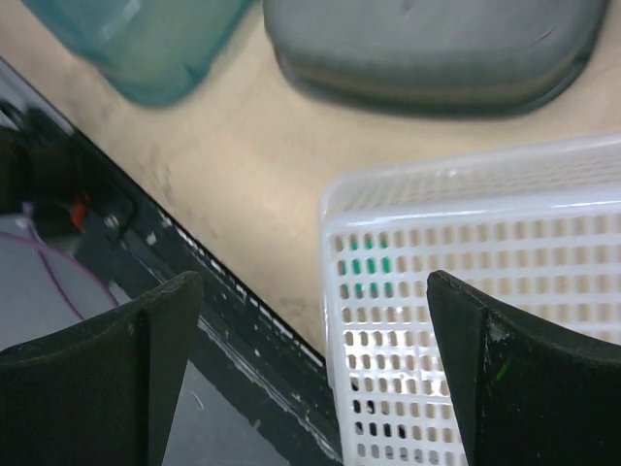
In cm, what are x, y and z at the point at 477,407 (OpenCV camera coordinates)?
(4.5, 4.7, 10.5)

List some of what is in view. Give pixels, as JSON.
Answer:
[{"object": "white perforated basket", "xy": [403, 315]}]

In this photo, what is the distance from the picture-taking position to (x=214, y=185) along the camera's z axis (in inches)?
15.42

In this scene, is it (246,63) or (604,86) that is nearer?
(604,86)

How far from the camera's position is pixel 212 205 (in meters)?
0.396

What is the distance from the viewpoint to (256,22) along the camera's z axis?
1.157 ft

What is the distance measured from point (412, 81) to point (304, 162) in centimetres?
12.9

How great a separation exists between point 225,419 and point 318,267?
207 millimetres

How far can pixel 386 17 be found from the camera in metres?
0.256

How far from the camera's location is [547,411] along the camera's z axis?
0.072m

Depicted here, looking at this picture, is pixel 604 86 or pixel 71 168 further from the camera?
pixel 71 168

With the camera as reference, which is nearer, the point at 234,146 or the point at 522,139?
the point at 522,139

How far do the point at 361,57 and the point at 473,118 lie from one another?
105mm

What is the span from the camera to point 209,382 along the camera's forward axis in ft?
1.372

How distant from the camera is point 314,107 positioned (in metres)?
0.344

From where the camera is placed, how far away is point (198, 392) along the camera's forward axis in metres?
0.427

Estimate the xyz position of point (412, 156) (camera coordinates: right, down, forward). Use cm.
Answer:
(8.1, -6.9, 32.1)

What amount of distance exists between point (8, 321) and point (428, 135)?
608mm
